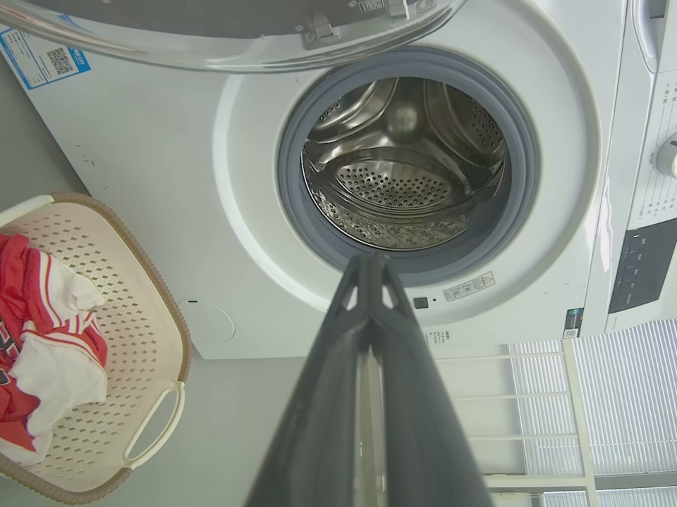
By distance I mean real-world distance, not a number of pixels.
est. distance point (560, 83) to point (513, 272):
0.267 metres.
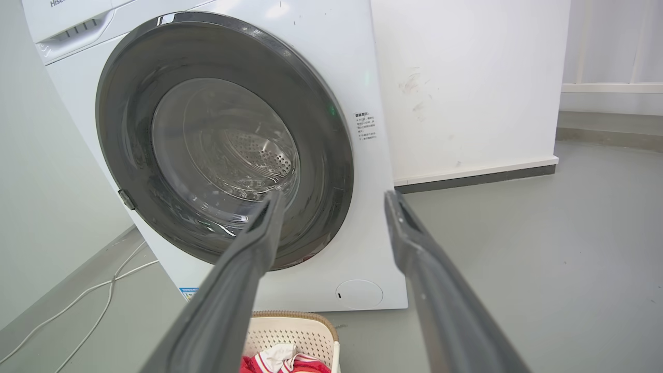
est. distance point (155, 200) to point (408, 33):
0.896 metres.
